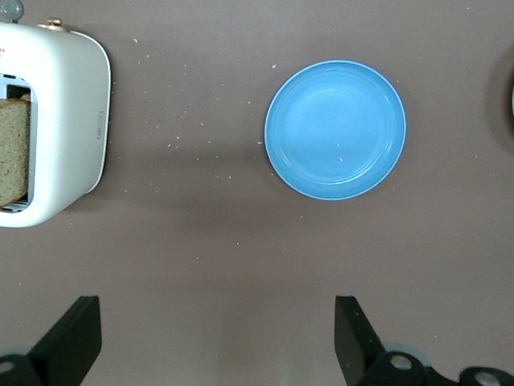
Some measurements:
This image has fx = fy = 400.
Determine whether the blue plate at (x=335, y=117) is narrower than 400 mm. yes
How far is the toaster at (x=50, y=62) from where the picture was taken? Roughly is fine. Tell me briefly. 406 mm or so.
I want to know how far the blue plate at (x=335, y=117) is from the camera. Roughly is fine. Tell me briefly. 571 mm, roughly.
